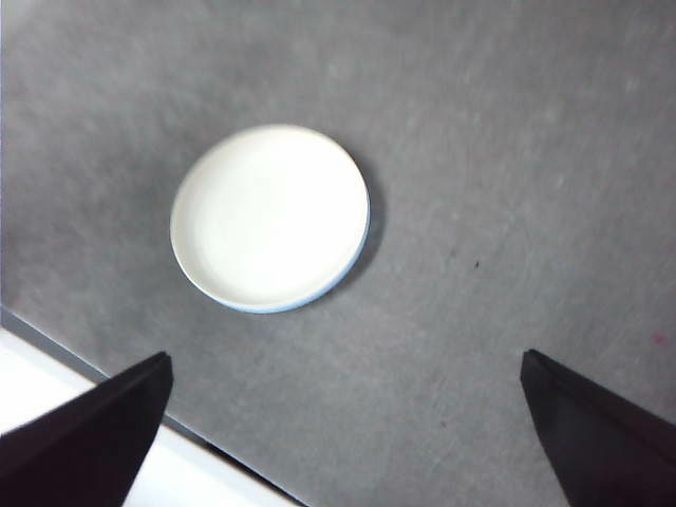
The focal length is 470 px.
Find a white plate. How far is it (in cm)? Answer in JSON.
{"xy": [268, 227], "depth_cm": 49.7}
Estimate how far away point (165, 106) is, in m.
0.606
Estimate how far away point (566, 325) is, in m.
0.417
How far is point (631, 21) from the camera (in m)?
0.532
